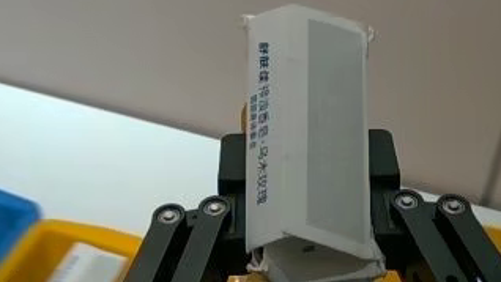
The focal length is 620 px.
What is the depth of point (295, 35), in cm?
15.9
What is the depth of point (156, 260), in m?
0.145
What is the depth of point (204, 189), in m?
0.580
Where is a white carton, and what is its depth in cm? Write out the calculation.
Position in the image: (309, 141)
Edge pixels: (247, 146), (368, 139)
Size in pixels = √((368 − 247)² + (146 − 139)²) = 121 px
Real size ≈ 3.0 cm
Distance from the camera = focal length × real size / size in pixels = 620 × 3.0 / 121 = 15.4 cm
